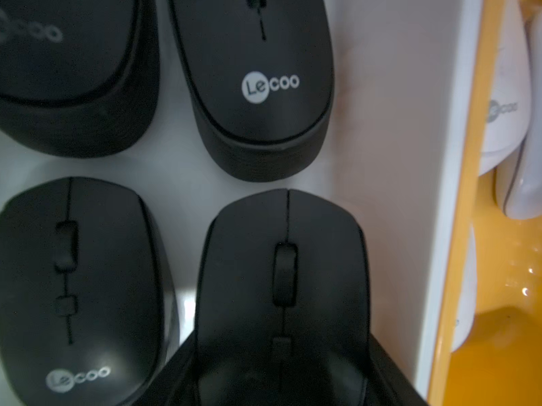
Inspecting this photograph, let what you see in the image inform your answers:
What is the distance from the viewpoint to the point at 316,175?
0.115 meters

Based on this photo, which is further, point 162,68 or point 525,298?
point 525,298

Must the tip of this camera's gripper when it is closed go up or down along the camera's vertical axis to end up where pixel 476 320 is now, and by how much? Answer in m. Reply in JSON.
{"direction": "down", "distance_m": 0.027}

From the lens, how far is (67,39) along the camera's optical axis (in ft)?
0.212

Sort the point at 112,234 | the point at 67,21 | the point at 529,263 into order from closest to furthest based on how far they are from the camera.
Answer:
1. the point at 67,21
2. the point at 112,234
3. the point at 529,263

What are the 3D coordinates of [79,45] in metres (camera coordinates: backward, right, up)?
(-0.065, -0.054, 0.042)

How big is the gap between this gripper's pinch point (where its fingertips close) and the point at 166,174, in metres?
0.079

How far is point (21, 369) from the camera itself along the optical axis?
0.244 feet

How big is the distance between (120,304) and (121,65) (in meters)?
0.076

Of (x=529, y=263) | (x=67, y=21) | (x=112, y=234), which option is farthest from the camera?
(x=529, y=263)

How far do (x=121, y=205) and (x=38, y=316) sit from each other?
0.041 metres

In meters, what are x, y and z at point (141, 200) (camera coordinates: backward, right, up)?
(-0.095, -0.054, 0.001)

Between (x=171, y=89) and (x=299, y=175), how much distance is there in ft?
0.216

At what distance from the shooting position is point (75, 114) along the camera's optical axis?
0.070 m

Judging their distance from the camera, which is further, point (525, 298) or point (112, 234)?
point (525, 298)

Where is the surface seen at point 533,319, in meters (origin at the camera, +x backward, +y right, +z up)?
(-0.164, 0.196, -0.081)

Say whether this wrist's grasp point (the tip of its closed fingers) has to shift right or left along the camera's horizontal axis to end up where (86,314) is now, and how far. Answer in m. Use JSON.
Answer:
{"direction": "left", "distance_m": 0.067}

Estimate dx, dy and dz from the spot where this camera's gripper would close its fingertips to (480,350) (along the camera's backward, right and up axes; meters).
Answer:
(-0.068, 0.152, -0.050)

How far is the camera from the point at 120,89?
72mm

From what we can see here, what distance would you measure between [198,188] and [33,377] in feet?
0.267

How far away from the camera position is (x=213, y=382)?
6.1cm

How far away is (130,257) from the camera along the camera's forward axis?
8.6 cm

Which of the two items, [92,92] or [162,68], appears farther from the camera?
[162,68]

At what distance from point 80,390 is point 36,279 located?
4.1 cm

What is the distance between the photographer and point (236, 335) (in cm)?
6.3

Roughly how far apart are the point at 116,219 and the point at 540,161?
22.1 cm

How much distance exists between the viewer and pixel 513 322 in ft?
0.541
